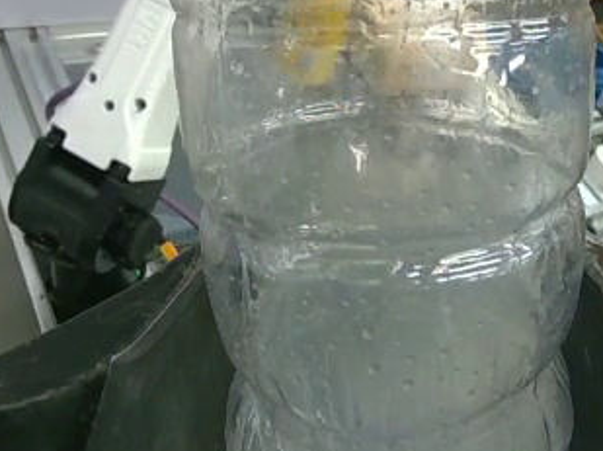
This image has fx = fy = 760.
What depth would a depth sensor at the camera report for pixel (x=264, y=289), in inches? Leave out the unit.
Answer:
4.1
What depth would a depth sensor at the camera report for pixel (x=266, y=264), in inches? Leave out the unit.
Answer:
4.0
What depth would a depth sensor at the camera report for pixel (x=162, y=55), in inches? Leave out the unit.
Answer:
18.2
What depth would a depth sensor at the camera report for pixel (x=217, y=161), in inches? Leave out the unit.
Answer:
4.0
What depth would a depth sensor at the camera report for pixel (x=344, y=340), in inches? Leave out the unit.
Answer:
3.9
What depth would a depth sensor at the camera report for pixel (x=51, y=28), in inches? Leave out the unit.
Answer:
31.1
